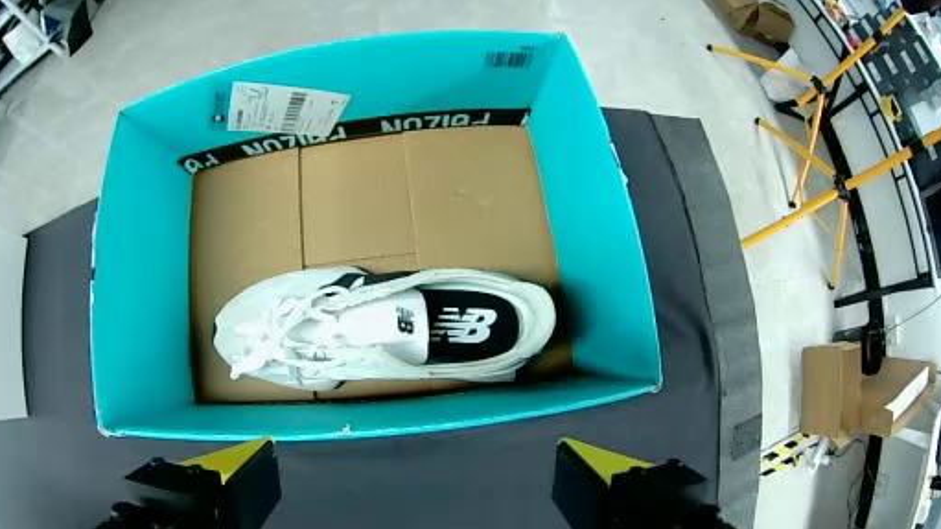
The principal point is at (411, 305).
What is the position of the paper tag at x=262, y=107 in cm, measured from the camera along the axes x right, y down, z forward?

(-14.4, -18.2, 30.5)

Please state where the white shoe is relative to the camera as three numbers (x, y, z) in cm, using axes x right, y down, z forward.

(-7.9, 1.9, 28.8)

Locate the teal shoebox in 3D relative to the camera. Output x, y, z in cm, where the axes are x right, y down, z forward.

(1.1, -20.1, 30.6)

Where in 3D space is the black insole, relative to the camera? Use the camera axes x right, y down, z forward and give the answer in cm.

(4.3, 1.4, 31.8)

